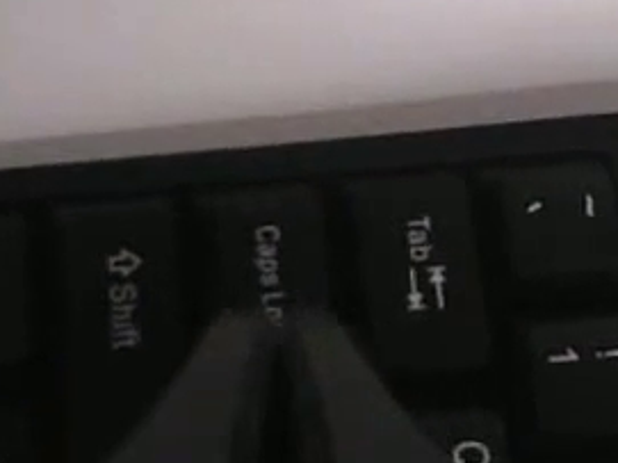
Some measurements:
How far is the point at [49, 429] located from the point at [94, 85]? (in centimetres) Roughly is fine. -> That's roughly 5 centimetres.
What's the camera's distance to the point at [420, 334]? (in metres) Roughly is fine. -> About 0.14 metres from the camera.
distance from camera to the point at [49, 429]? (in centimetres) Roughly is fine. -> 14 centimetres from the camera.
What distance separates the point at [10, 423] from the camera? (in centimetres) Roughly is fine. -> About 14 centimetres from the camera.
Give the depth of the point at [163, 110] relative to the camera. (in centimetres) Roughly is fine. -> It's roughly 16 centimetres from the lens.
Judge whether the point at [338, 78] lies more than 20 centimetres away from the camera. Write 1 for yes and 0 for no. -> 0
